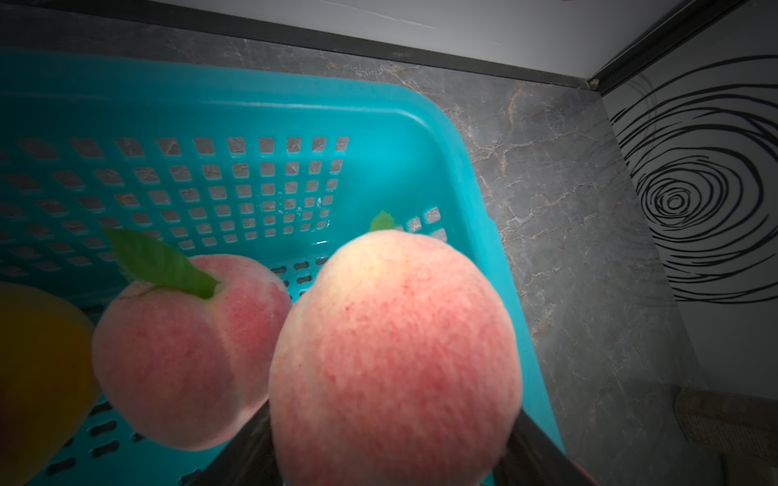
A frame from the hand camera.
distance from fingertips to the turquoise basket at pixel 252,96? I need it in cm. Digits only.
10.8
